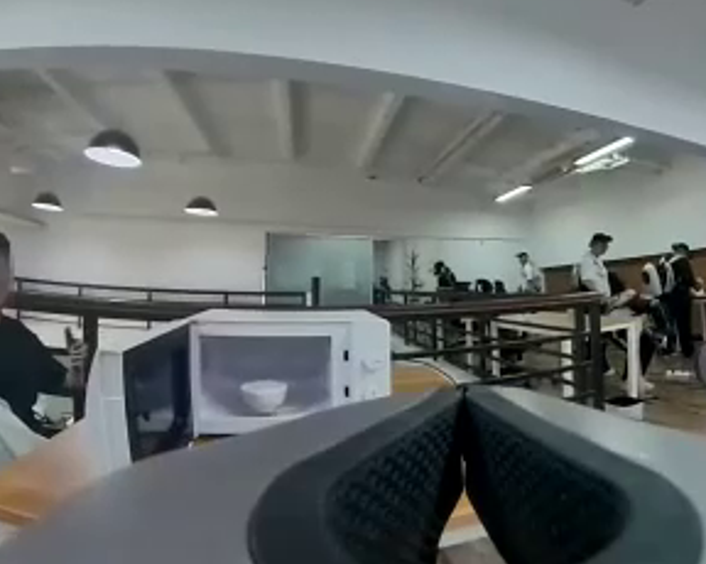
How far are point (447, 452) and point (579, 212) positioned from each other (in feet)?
19.20

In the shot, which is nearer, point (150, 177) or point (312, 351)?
point (312, 351)

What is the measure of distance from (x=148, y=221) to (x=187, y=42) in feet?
15.10

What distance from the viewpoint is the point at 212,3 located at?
1584mm

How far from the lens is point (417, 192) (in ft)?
18.16

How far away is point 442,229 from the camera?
544.7cm

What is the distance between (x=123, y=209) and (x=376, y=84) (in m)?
5.16

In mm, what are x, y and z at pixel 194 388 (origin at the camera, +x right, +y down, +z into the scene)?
(-332, 224, 792)

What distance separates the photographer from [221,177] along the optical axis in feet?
18.61

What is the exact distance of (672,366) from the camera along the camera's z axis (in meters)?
3.16

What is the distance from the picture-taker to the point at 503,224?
5177mm

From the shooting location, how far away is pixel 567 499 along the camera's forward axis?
6.8 cm

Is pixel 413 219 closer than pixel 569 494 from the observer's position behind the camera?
No

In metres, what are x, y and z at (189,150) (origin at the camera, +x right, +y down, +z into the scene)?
(-2.597, -1.915, 5.576)

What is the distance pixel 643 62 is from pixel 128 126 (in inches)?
241.22

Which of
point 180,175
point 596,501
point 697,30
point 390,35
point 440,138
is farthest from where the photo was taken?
point 180,175

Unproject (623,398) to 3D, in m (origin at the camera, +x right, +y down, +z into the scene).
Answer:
(1.968, 0.986, 2.310)

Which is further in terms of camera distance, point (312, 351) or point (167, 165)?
point (167, 165)

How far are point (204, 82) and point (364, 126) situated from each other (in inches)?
84.75

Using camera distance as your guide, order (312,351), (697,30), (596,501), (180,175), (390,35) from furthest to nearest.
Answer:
1. (180,175)
2. (697,30)
3. (390,35)
4. (312,351)
5. (596,501)

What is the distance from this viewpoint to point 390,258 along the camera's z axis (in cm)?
571.3

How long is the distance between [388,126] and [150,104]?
10.129 feet

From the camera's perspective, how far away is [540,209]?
5.00 m
